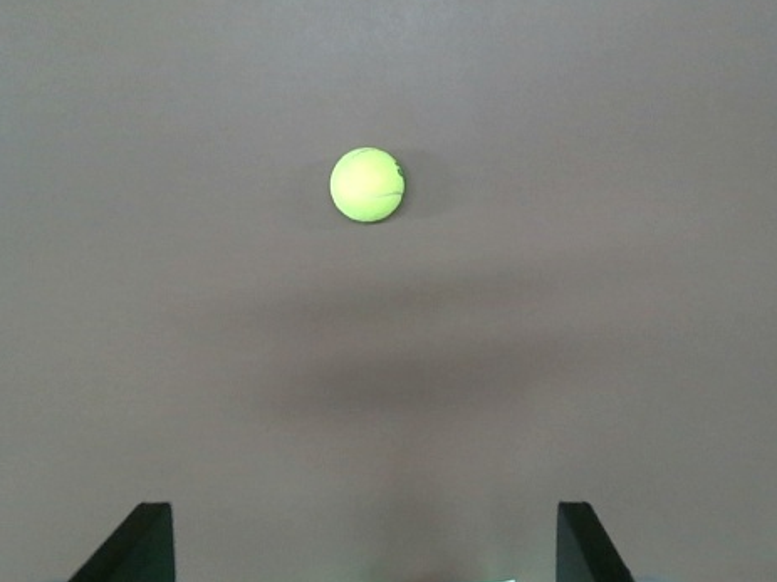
the fuzzy yellow-green tennis ball at x=366, y=183 axial distance ahead of gripper (cm) = 42.1
finger alignment to the fuzzy yellow-green tennis ball at x=366, y=183 (cm) = left by 2.7; up by 10.0
